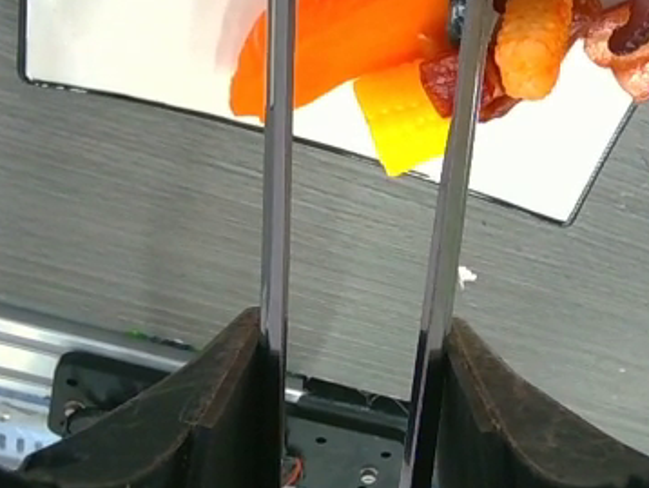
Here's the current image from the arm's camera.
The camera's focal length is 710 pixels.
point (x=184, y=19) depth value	23.8 cm.
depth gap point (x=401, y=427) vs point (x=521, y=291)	7.4 cm.
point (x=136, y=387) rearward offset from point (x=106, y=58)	14.0 cm.
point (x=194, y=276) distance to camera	34.3 cm.
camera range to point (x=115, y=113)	28.6 cm.
